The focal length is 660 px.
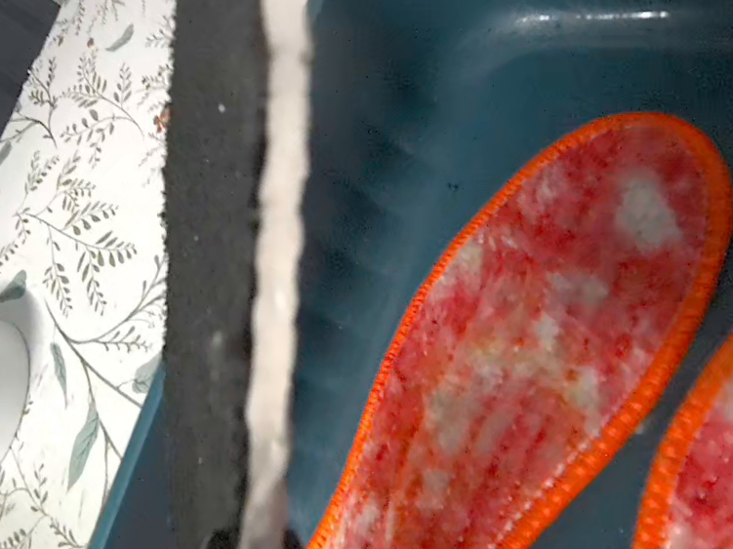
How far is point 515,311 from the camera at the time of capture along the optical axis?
0.208 meters

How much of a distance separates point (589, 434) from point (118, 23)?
0.369m

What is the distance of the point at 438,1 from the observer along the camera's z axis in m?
0.229

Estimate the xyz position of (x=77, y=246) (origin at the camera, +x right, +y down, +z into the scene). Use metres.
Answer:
(-0.170, -0.015, 0.362)

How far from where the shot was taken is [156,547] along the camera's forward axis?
0.205 meters

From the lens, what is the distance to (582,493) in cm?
19.3

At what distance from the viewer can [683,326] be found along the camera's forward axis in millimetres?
185

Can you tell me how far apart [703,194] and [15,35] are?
1.761 ft

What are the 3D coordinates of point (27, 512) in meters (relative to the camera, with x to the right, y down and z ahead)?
(-0.172, 0.111, 0.320)

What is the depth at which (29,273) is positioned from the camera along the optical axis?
1.246 ft

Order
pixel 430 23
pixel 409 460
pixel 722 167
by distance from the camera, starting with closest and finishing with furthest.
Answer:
1. pixel 722 167
2. pixel 409 460
3. pixel 430 23

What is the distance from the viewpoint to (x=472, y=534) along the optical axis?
0.197 meters

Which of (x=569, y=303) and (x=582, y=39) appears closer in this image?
(x=569, y=303)

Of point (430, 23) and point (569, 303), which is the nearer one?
point (569, 303)

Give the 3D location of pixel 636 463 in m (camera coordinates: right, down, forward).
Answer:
(0.067, 0.044, 0.189)

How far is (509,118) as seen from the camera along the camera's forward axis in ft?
0.765

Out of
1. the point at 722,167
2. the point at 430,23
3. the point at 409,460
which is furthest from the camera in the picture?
the point at 430,23

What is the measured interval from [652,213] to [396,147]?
0.086 metres

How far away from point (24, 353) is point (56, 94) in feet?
0.583

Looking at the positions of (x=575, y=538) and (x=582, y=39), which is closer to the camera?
(x=575, y=538)

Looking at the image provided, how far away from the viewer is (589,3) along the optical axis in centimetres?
21.8

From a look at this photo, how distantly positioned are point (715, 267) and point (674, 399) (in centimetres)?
3.3

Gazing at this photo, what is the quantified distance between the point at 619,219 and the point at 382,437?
93 millimetres
